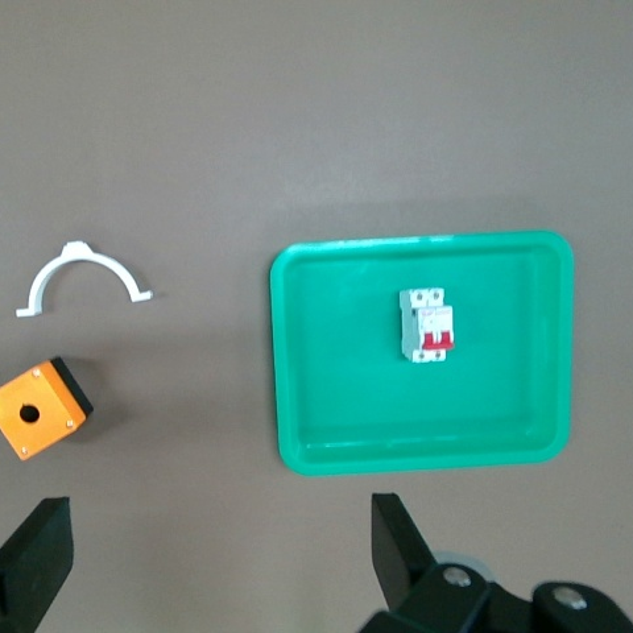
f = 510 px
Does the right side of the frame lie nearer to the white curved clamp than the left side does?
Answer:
No.
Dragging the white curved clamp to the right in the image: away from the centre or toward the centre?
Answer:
Toward the centre.
